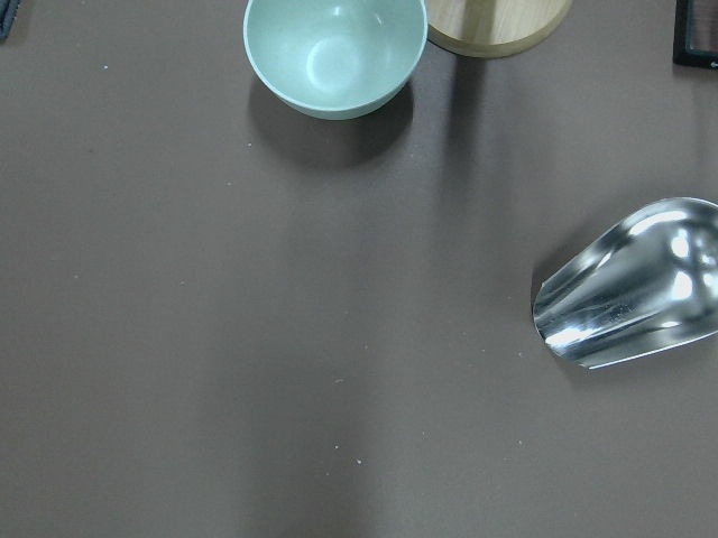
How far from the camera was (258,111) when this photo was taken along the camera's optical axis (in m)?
0.424

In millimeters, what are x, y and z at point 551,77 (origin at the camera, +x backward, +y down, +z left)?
(-419, -153, -154)

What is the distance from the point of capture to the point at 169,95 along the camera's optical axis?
430 mm

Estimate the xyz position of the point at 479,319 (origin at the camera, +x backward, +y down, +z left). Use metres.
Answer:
(-0.391, 0.040, -0.090)

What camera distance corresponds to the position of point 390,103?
42.1 centimetres

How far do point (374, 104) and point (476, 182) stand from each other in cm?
10.1

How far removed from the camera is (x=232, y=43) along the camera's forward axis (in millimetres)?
435

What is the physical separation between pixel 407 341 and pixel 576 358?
12.0 cm

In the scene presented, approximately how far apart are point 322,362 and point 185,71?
0.267 m

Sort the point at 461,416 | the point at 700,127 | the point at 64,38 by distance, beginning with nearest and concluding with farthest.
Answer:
the point at 461,416 < the point at 700,127 < the point at 64,38

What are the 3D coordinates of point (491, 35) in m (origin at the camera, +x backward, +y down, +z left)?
(-0.419, -0.188, -0.106)

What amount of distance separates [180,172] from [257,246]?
89 millimetres

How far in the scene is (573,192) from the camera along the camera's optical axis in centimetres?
40.3

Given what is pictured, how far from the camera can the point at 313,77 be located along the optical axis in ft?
1.376

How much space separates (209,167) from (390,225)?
0.505ft

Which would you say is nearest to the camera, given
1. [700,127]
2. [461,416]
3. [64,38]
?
[461,416]

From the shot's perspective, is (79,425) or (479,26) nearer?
(79,425)

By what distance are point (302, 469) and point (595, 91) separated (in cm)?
37.1

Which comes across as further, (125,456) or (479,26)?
(479,26)

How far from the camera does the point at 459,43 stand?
0.421 meters

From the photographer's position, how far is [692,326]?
0.358 m

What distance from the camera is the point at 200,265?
40.5 centimetres
